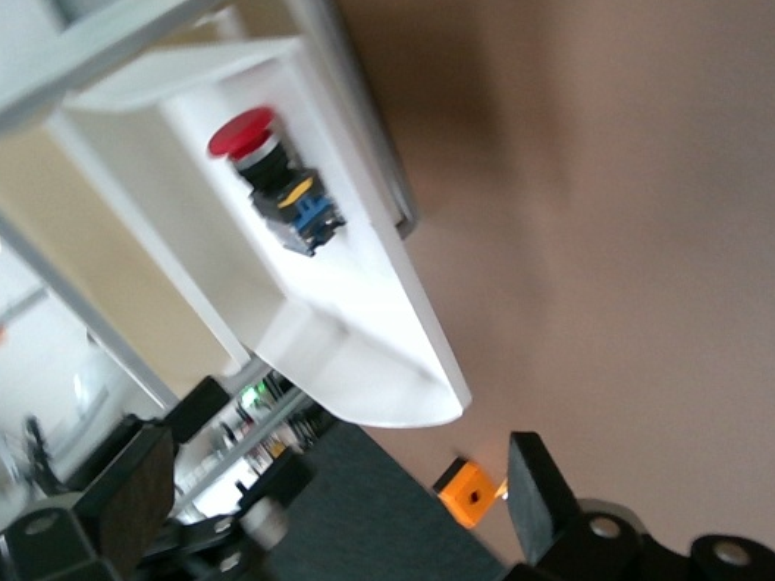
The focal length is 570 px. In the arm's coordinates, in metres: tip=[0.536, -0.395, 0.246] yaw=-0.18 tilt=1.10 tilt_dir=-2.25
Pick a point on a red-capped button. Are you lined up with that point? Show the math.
Red-capped button: pixel (245, 131)
Going straight down, the gripper lands at: (711, 48)
Gap right in the image ≈ -0.149 m
Gap up in the image ≈ -0.029 m
Image right, in the arm's axes = (cos(yaw), sin(yaw)) = (cos(-0.18), sin(-0.18)) = (0.984, -0.179)
Image up, in the arm's axes = (-sin(yaw), cos(yaw)) = (0.179, 0.984)
Move = gap right × image right + gap up × image up = -0.149 × (0.984, -0.179) + (-0.029) × (0.179, 0.984) = (-0.152, -0.002) m
New position = tip + move = (0.536, -0.395) + (-0.152, -0.002) = (0.384, -0.397) m
Length of the move = √((-0.152)² + (-0.002)²) = 0.152 m
Lined up (within 0.02 m)? 0.152 ≥ 0.02, so no
